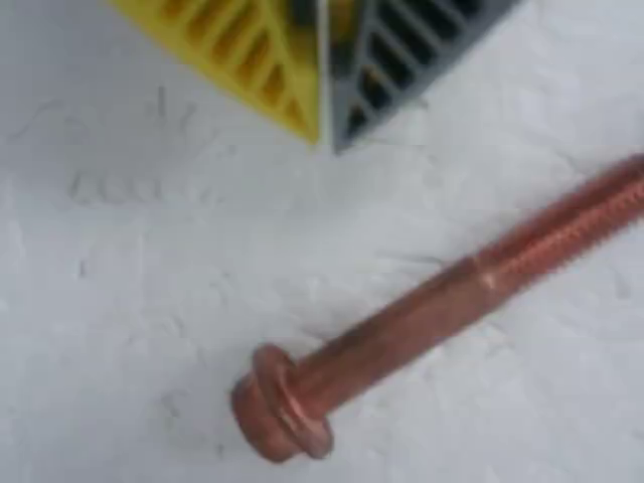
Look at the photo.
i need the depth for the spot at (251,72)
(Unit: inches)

3.3 in

